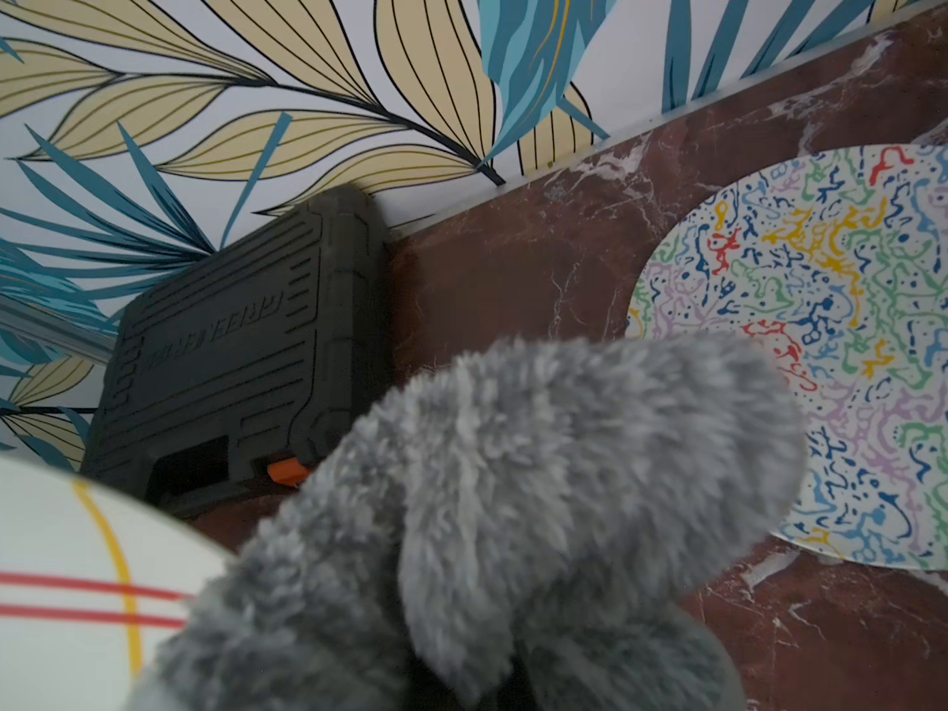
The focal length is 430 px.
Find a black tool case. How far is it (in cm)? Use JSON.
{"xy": [252, 358], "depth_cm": 40.0}
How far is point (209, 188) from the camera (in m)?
0.462
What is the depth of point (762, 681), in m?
0.234
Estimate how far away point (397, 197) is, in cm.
48.3
